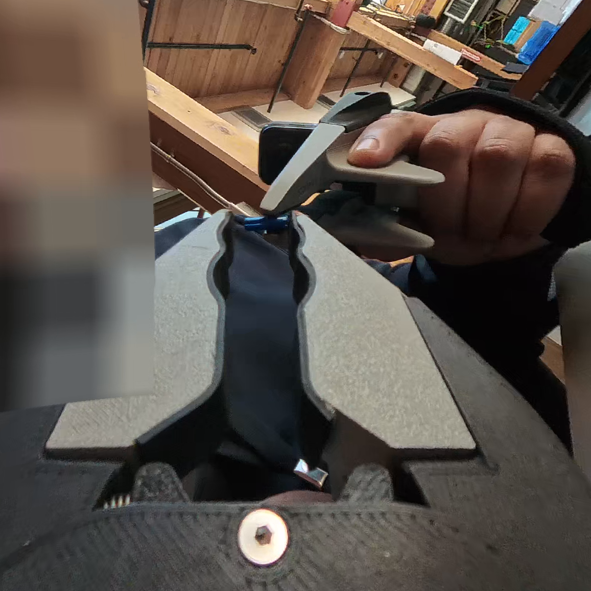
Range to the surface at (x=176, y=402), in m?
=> 0.071 m
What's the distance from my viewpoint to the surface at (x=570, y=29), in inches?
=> 21.9 in
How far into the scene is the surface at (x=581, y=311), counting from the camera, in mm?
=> 222 mm
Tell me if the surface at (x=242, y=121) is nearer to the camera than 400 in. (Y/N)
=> Y
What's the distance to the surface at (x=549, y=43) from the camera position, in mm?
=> 572 mm
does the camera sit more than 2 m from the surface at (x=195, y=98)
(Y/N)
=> Y
